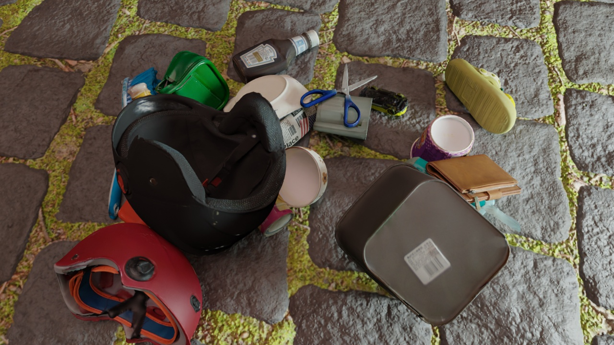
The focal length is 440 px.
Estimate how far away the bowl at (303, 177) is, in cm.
82.5
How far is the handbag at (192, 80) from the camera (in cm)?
88.1
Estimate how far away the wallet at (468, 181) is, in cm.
74.9
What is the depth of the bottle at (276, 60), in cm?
97.1
